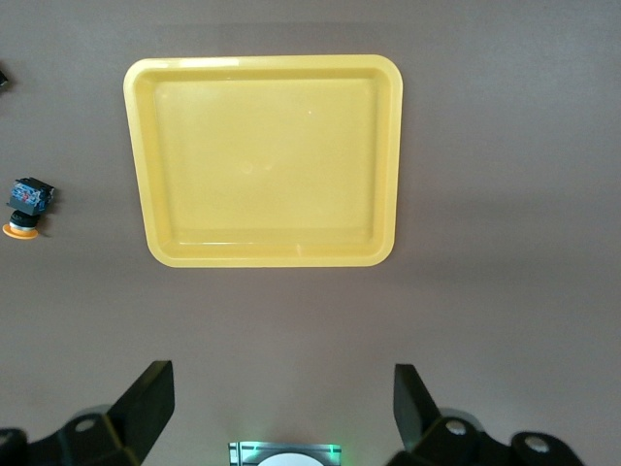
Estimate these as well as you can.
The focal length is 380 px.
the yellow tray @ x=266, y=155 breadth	33 cm
